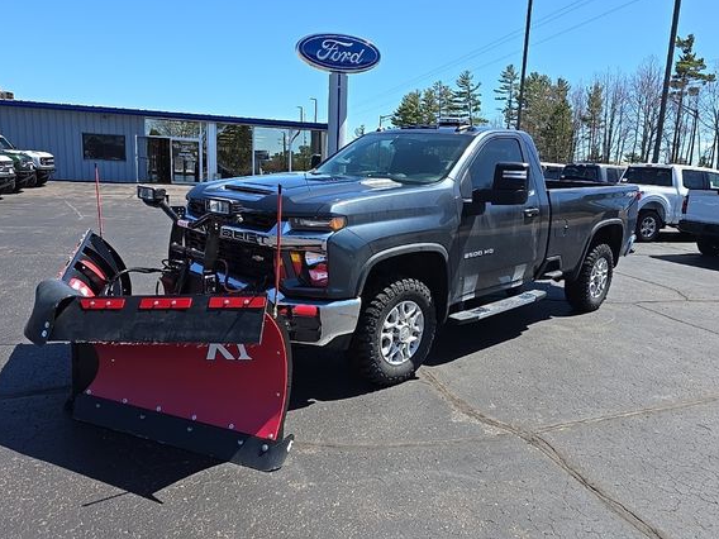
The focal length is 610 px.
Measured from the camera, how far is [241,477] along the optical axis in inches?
131

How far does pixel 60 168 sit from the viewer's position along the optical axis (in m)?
29.5

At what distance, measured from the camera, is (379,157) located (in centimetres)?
565

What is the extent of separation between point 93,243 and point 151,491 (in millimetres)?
2192

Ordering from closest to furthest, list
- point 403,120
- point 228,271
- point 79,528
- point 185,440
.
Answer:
point 79,528 → point 185,440 → point 228,271 → point 403,120

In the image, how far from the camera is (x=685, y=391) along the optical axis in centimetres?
490

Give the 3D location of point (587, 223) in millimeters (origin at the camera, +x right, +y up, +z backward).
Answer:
(2558, 517, -6876)

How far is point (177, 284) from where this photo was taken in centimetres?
436

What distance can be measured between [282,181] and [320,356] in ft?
5.10

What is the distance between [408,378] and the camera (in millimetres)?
4760

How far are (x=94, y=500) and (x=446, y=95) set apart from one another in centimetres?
7851

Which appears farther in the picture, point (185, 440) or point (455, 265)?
point (455, 265)

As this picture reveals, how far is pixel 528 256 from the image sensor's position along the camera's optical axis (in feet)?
19.3

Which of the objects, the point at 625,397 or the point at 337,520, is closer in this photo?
the point at 337,520

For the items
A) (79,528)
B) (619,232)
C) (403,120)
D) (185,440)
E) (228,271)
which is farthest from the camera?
(403,120)

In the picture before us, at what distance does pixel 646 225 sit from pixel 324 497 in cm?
1511

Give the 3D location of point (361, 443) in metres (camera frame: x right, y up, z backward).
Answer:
(0.01, -1.07, -3.74)

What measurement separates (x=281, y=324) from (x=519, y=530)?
5.11ft

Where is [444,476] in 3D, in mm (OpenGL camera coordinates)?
(476, -1153, -3403)

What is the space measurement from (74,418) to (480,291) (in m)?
3.32

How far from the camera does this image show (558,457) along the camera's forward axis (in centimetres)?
368

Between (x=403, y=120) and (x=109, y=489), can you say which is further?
(x=403, y=120)

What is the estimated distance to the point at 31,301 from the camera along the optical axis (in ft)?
21.6
